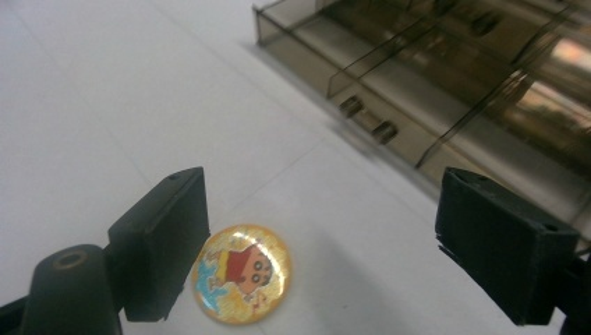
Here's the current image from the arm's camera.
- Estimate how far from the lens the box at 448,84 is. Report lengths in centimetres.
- About 20.7 cm.
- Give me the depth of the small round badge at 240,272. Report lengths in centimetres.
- About 13.4 cm.
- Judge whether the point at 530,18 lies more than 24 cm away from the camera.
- No.
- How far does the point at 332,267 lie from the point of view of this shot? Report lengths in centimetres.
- About 14.2 cm.
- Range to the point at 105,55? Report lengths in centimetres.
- About 22.3 cm.
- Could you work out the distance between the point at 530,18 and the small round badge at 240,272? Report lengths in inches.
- About 7.4 in.
